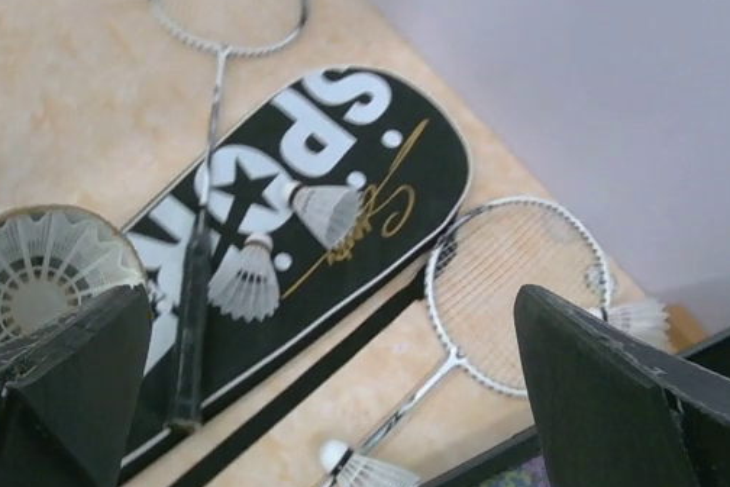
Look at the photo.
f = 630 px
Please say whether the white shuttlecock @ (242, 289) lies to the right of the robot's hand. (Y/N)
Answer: N.
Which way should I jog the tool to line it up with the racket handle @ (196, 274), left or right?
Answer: left
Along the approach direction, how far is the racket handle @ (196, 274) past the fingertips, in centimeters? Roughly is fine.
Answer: 24
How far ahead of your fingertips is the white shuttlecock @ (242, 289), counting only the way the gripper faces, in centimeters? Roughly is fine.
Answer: 24
